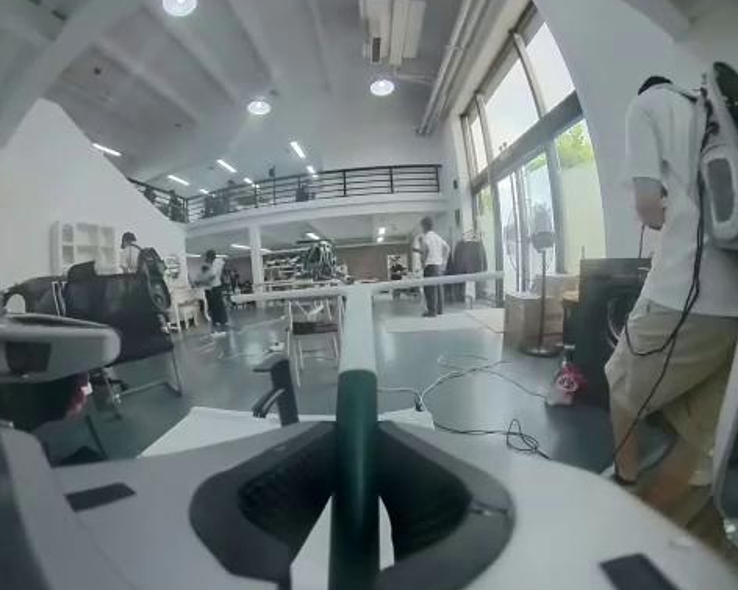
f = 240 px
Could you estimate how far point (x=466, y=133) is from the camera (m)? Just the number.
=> 4.44
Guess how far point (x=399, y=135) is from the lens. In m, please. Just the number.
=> 5.49
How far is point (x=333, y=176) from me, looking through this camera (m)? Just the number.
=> 5.67
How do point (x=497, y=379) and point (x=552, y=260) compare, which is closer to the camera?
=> point (x=497, y=379)
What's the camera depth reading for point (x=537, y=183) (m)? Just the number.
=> 2.75
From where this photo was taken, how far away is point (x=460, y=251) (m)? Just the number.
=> 4.35
